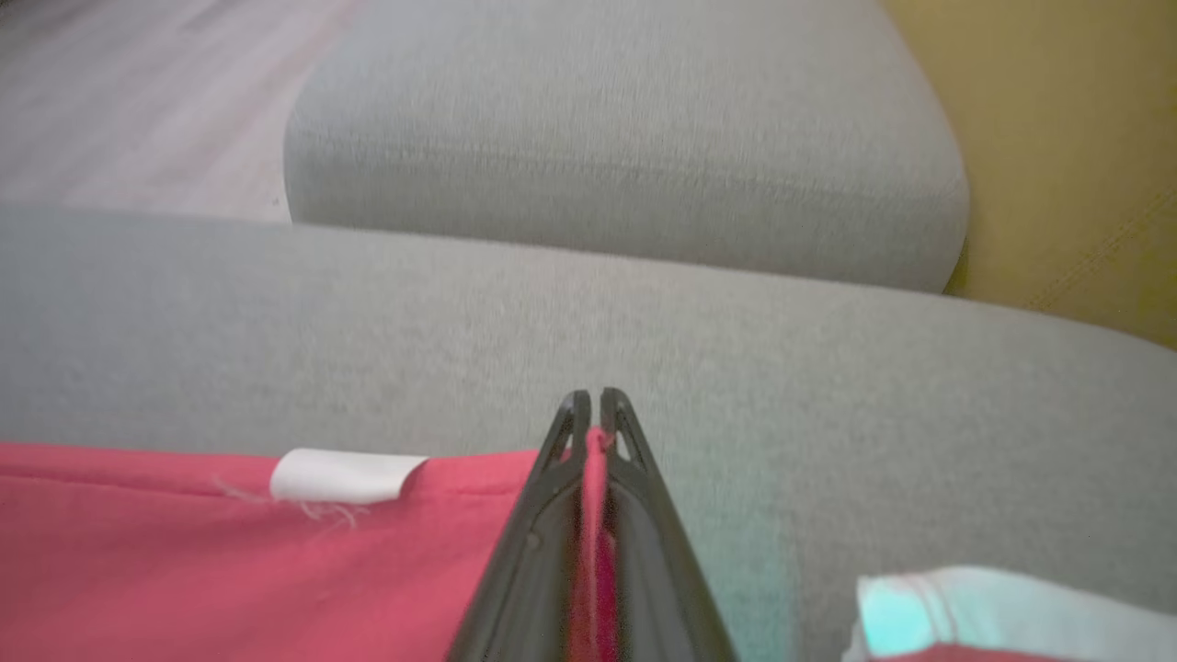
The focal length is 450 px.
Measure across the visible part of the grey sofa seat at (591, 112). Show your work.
Real size ≈ 50.5 cm
Edges: (309, 81), (956, 152)
Apparent size = √((956 - 309)² + (152 - 81)²) = 651 px
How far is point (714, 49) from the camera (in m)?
0.354
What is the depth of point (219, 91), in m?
0.984
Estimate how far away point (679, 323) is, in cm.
19.7
